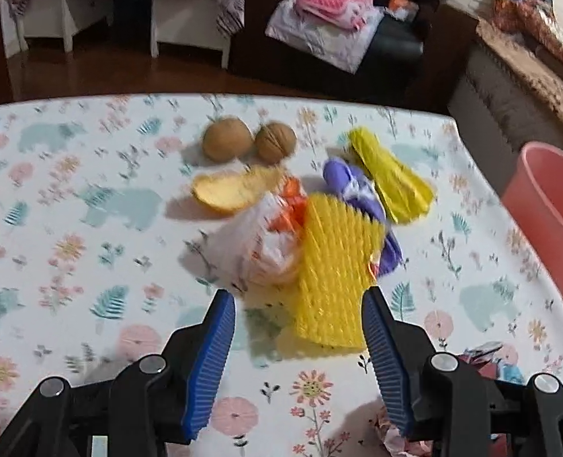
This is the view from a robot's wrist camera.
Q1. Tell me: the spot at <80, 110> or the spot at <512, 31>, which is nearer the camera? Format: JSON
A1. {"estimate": "spot at <80, 110>"}

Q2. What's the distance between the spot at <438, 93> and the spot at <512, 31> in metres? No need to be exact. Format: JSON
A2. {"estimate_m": 0.6}

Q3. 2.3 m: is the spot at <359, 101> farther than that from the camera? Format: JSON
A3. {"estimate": false}

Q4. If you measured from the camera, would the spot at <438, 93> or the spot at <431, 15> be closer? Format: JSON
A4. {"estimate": "spot at <431, 15>"}

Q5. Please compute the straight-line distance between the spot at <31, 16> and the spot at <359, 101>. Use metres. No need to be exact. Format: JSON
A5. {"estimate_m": 1.7}

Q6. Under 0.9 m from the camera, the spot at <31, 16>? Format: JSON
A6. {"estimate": false}

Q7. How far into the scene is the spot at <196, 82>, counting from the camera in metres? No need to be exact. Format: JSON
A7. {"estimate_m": 1.3}

